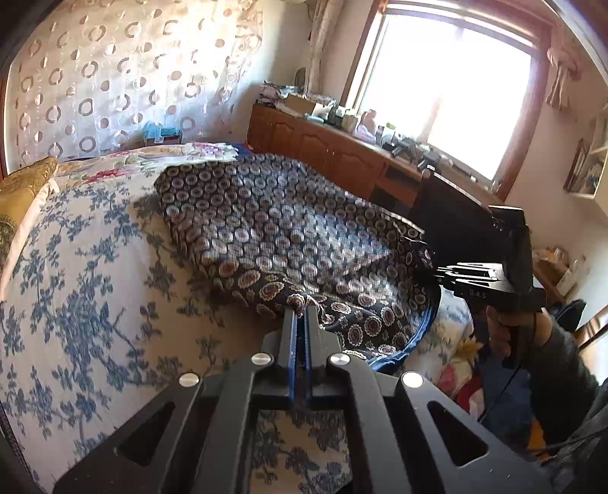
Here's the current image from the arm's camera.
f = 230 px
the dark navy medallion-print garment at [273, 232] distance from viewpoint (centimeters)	25.7
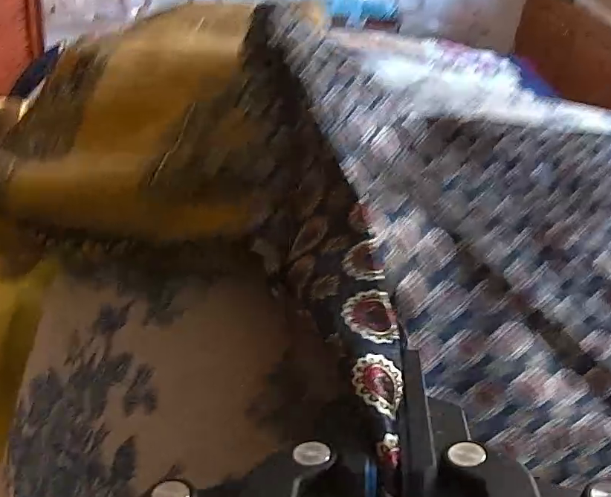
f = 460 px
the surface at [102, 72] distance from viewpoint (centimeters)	22.8
